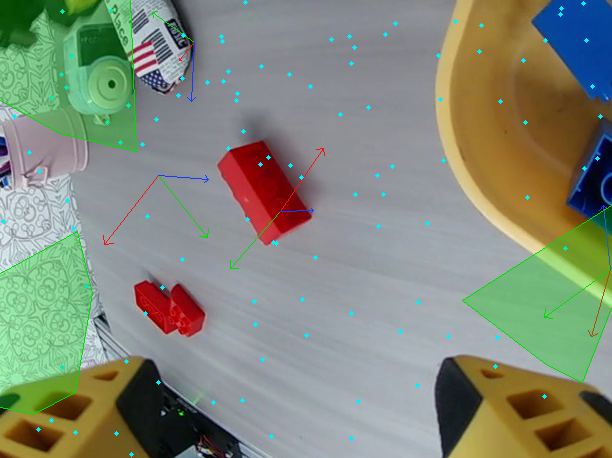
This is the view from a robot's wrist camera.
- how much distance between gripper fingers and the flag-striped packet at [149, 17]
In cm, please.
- approximately 30.0 cm
